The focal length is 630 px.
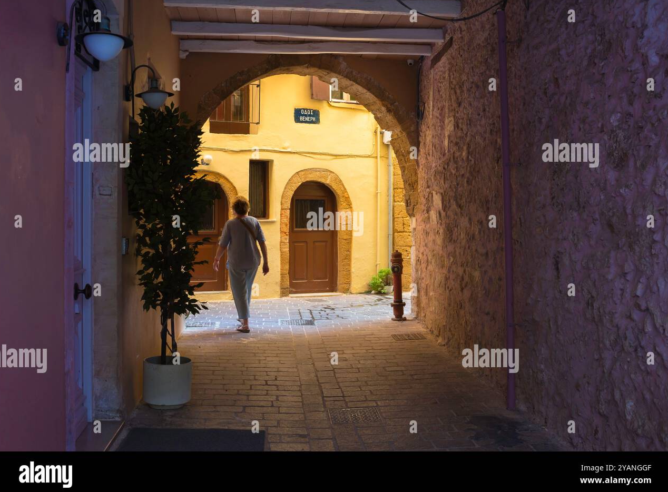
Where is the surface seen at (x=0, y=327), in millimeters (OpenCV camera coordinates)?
(-1222, 298, 2326)

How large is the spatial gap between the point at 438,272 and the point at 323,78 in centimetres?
346

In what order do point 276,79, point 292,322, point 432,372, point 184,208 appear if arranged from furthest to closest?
point 276,79 > point 292,322 > point 432,372 > point 184,208

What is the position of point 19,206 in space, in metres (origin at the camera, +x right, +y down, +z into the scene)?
(-1.25, -0.16, 2.52)

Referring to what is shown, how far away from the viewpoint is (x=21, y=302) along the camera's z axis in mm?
2549

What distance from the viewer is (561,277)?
4.13 metres

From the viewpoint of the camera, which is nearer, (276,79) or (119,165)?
(119,165)

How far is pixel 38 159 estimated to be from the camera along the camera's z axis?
9.06 feet

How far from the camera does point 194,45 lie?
817 centimetres

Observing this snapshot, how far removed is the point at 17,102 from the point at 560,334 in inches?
134

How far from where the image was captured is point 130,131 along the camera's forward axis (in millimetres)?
4647

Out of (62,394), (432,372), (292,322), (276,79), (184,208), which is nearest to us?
(62,394)

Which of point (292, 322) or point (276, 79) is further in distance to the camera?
point (276, 79)

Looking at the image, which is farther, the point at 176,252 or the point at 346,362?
the point at 346,362

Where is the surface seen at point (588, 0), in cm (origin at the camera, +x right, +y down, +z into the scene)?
(150, -144, 372)

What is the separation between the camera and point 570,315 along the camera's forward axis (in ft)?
13.1

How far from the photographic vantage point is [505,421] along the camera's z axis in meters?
4.59

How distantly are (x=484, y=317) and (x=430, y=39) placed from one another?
11.7 ft

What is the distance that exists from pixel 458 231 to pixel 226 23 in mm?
3669

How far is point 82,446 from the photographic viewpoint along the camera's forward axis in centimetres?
376

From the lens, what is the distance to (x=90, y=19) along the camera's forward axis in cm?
376

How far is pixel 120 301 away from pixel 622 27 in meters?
3.52

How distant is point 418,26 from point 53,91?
5499 mm
